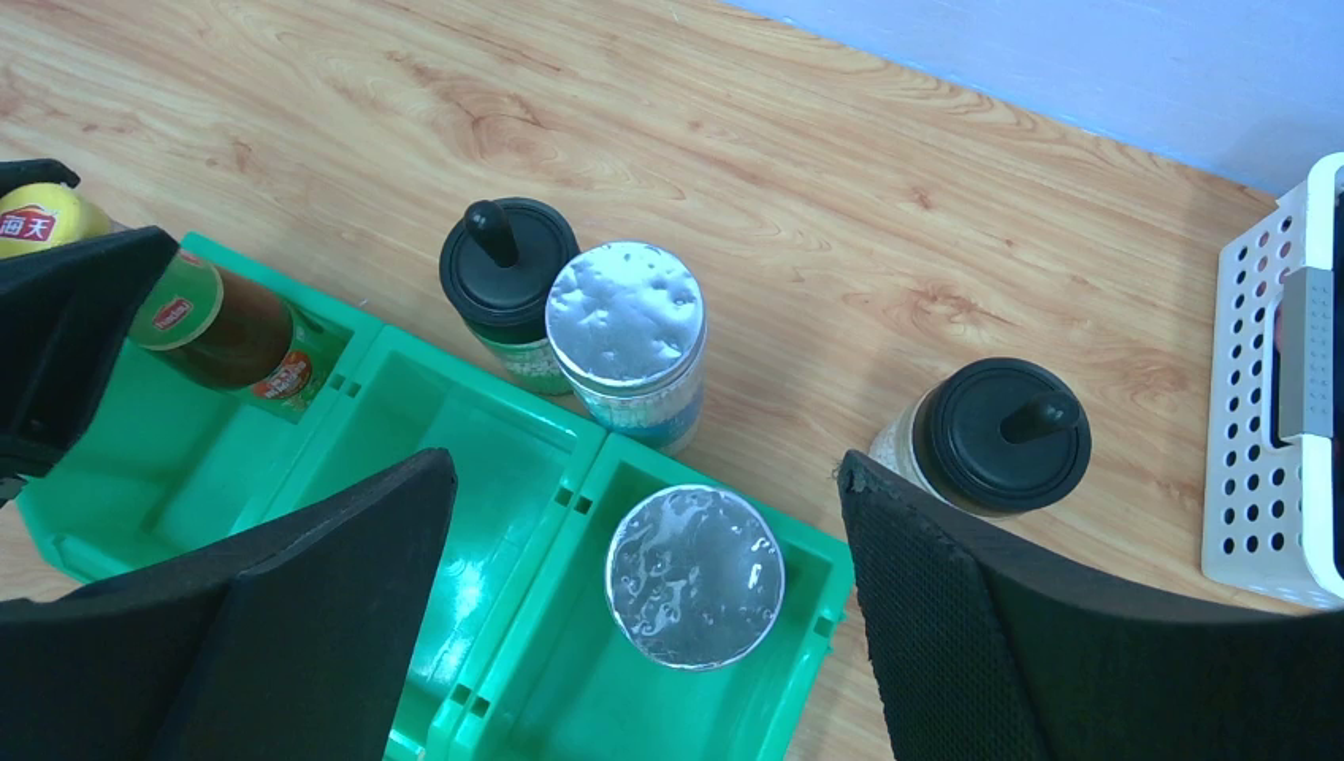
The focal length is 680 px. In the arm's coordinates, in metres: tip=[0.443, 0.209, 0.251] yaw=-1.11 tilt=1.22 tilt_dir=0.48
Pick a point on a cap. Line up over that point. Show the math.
Cap: pixel (693, 555)
Where the gripper would land: (655, 518)
Error right in the image ≈ 0.012 m
Error up in the image ≈ -0.012 m
Image right, in the arm's axes = (cos(yaw), sin(yaw)) = (cos(-1.11), sin(-1.11)) = (0.445, -0.896)
Image up, in the arm's axes = (-sin(yaw), cos(yaw)) = (0.896, 0.445)
Move = error right × image right + error up × image up = 0.012 × (0.445, -0.896) + (-0.012) × (0.896, 0.445) = (-0.005, -0.016) m
New position = tip + move = (0.443, 0.209) + (-0.005, -0.016) = (0.438, 0.193) m
Distance to move = √((-0.005)² + (-0.016)²) = 0.017 m
Lined up before the move (within 0.02 m)? 0.017 < 0.02, so yes
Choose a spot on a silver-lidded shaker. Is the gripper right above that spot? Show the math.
Silver-lidded shaker: pixel (628, 325)
Where the gripper would land: (655, 518)
Error right in the image ≈ -0.010 m
Error up in the image ≈ 0.067 m
Image right, in the arm's axes = (cos(yaw), sin(yaw)) = (cos(-1.11), sin(-1.11)) = (0.445, -0.896)
Image up, in the arm's axes = (-sin(yaw), cos(yaw)) = (0.896, 0.445)
Move = error right × image right + error up × image up = -0.010 × (0.445, -0.896) + 0.067 × (0.896, 0.445) = (0.056, 0.039) m
New position = tip + move = (0.443, 0.209) + (0.056, 0.039) = (0.499, 0.248) m
Distance to move = √(0.056² + 0.039²) = 0.068 m
Lined up (within 0.02 m)? 0.068 ≥ 0.02, so no
